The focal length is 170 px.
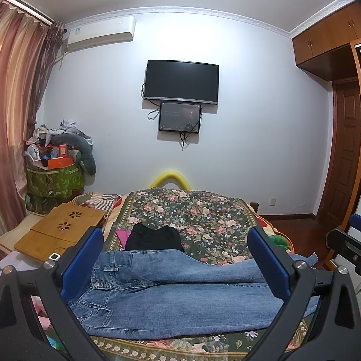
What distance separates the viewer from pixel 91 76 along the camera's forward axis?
1.482 m

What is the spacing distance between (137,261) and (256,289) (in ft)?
1.259

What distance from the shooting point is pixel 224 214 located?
929mm

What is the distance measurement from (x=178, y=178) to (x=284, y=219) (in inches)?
61.58

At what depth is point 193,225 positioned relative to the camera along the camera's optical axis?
0.802 meters

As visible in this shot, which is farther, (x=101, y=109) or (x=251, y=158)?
(x=251, y=158)

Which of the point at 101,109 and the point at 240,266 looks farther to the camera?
the point at 101,109

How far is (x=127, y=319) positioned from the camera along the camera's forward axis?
261mm

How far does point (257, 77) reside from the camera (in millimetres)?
1547

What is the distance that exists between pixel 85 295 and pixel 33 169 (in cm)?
159.7

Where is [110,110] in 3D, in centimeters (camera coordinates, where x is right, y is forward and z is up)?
(-73.2, 161.3, 73.8)

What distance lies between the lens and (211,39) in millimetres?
1407

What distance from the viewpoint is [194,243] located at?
646 millimetres

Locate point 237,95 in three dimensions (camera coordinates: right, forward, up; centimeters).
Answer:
(60.7, 161.0, 89.6)

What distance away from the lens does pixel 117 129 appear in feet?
5.504

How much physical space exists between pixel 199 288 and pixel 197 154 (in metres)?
1.513
